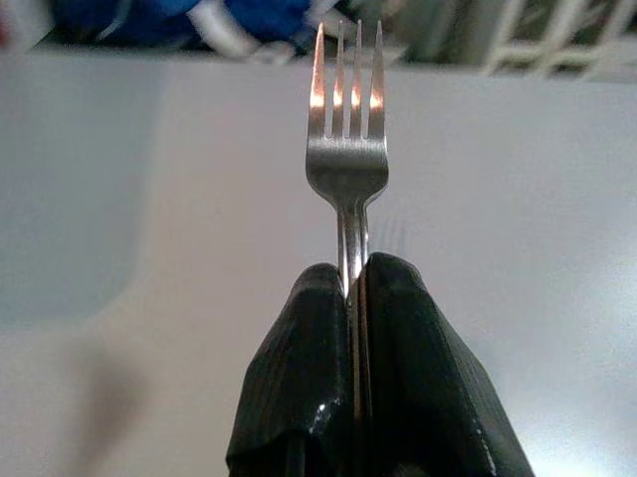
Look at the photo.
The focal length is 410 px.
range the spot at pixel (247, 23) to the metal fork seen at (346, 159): 25.2 inches.
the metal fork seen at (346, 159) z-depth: 4.9 inches.
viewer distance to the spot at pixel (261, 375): 2.6 inches.
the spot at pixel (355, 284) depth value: 3.7 inches.
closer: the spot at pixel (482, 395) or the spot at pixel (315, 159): The spot at pixel (482, 395).
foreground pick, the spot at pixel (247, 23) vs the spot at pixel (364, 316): The spot at pixel (364, 316).
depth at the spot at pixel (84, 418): 6.5 inches.
